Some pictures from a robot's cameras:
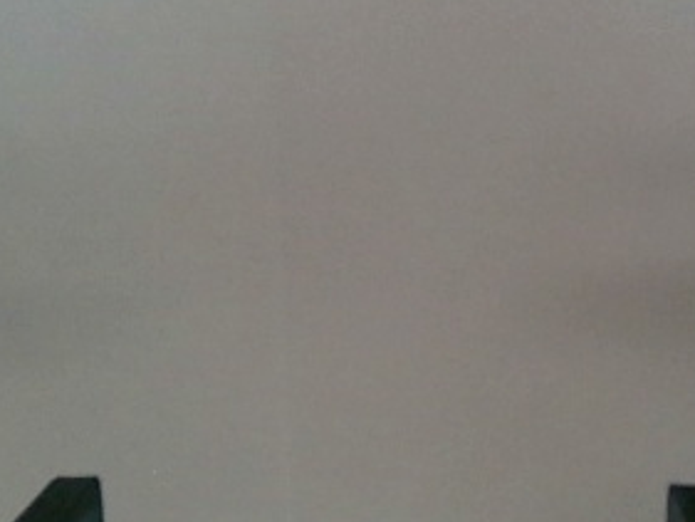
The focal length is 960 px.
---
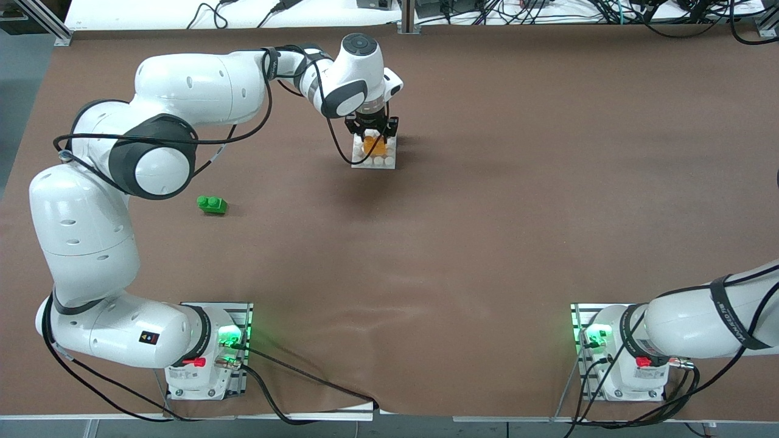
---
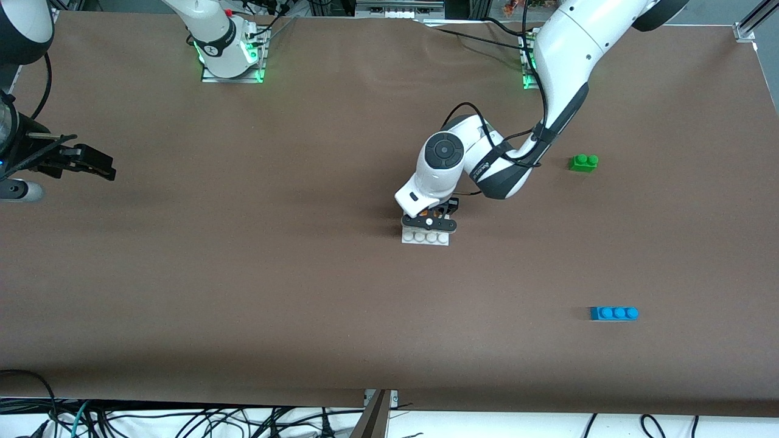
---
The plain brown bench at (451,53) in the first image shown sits 52.9 cm from the camera.
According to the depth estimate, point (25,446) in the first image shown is 62.6 cm from the camera.
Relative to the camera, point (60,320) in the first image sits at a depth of 59.9 cm.
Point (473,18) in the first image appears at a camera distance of 52.2 cm.
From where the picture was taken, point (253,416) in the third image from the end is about 60.6 cm away.
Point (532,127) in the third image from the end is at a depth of 53.7 cm.
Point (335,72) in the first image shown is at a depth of 53.8 cm.
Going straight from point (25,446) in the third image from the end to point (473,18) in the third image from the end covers 37.7 cm.
